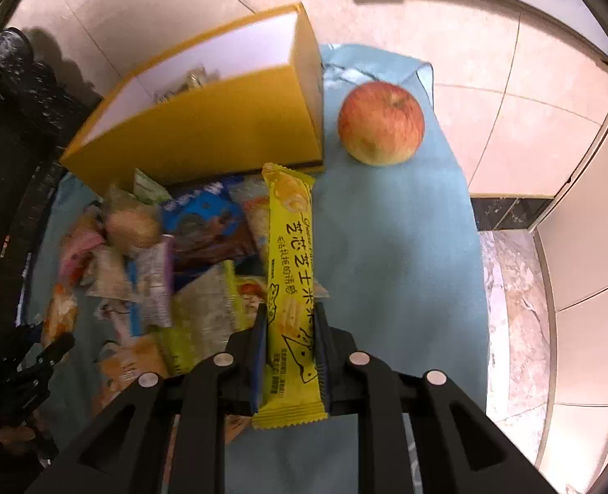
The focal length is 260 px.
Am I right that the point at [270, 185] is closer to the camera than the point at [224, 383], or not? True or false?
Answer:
False.
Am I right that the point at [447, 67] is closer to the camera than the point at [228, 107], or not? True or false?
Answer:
False.
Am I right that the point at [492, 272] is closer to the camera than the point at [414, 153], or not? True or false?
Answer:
False.
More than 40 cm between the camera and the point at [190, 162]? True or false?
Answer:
False.
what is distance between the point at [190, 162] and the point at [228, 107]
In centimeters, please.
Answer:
8.5
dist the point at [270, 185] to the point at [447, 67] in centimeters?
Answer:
46.2
